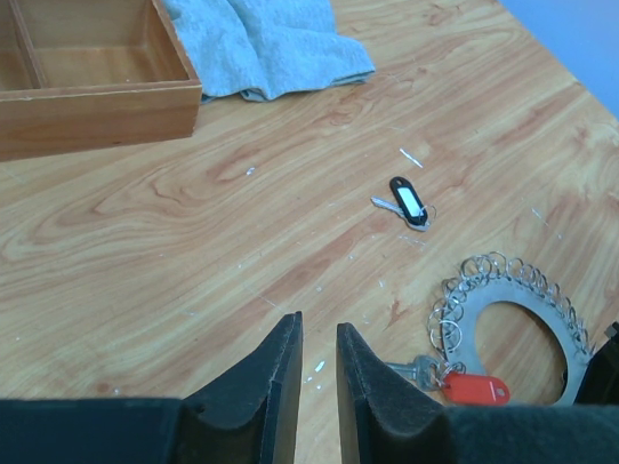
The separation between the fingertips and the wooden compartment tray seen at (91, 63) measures 29 centimetres.
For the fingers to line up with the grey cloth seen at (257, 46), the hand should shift 6 centimetres to the left.
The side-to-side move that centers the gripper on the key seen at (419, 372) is 7 centimetres to the right.
